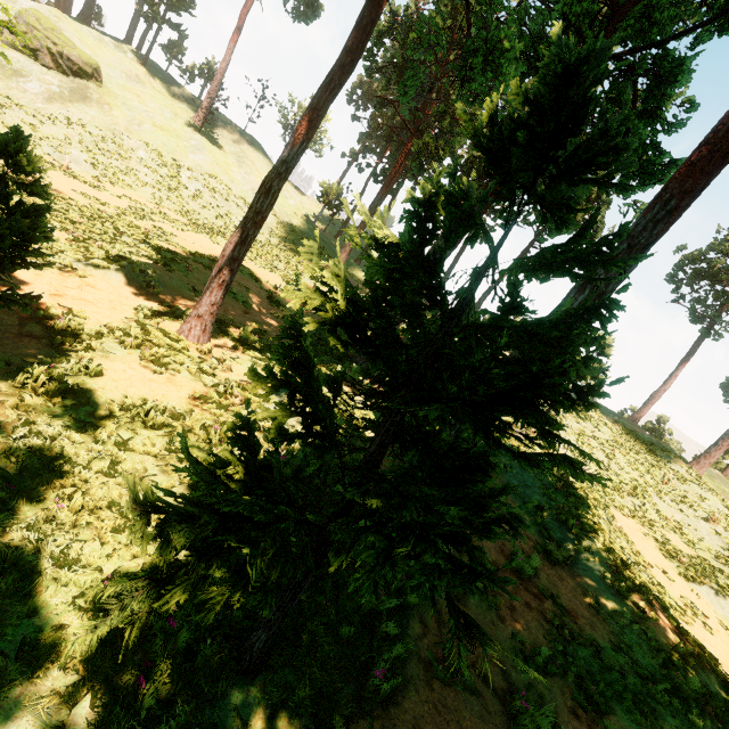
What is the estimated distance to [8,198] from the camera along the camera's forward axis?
19.7 ft

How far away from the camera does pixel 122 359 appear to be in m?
7.65

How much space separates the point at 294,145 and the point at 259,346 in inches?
252

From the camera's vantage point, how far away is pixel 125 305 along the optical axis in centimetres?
1037

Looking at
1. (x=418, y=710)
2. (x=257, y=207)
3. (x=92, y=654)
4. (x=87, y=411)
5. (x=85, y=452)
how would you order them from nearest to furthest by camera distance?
(x=92, y=654), (x=418, y=710), (x=85, y=452), (x=87, y=411), (x=257, y=207)

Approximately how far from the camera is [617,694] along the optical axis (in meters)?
6.77

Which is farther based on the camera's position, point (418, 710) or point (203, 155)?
point (203, 155)

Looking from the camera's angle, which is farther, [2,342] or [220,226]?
[220,226]

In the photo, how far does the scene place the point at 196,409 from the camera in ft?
24.3

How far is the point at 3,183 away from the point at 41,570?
5.63 meters

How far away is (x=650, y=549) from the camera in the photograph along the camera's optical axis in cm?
1566

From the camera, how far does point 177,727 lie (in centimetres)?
330

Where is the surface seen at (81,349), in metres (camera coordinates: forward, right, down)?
(7.50, -5.82, -0.32)

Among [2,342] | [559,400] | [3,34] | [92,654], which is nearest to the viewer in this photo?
[559,400]

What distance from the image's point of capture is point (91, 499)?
16.5 feet

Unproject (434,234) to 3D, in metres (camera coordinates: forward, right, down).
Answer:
(2.33, 0.45, -0.83)

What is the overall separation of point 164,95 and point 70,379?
2008 inches

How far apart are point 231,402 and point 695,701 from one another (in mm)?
11411

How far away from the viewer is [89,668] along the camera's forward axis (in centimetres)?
353

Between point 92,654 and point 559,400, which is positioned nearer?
point 559,400

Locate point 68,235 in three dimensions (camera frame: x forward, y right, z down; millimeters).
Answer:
(12500, -10137, -4434)

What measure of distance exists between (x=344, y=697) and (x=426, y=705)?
1.28 metres

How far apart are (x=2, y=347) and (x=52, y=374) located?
1.61 meters
